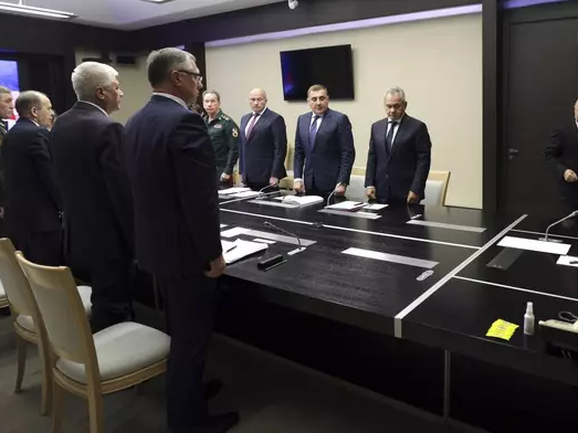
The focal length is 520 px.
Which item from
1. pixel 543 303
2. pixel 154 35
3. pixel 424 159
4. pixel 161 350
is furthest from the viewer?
pixel 154 35

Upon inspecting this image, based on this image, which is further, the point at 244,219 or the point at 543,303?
the point at 244,219

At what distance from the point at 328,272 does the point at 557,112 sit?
3.94 meters

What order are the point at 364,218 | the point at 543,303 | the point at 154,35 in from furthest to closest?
the point at 154,35
the point at 364,218
the point at 543,303

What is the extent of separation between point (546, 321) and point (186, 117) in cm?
131

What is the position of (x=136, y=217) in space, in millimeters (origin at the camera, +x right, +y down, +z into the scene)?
(-582, 2, 1990)

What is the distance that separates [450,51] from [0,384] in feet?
16.2

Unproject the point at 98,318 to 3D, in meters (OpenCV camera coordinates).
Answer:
(-0.90, 0.49, 2.48)

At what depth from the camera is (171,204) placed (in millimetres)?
1881

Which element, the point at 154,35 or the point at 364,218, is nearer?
the point at 364,218

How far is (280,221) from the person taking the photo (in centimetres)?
298

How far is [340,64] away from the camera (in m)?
6.17

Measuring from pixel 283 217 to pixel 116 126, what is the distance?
1125mm

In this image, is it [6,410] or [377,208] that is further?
[377,208]

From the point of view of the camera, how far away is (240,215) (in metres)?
3.18

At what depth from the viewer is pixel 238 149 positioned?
16.3 ft

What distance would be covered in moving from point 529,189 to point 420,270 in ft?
12.3

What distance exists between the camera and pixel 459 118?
18.0ft

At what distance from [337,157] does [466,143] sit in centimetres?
197

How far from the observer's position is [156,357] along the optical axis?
204 cm

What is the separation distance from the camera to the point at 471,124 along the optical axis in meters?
5.41

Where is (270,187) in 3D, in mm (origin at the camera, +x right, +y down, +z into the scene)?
(-156, -245, 4323)

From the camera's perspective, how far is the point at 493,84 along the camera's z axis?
16.1ft
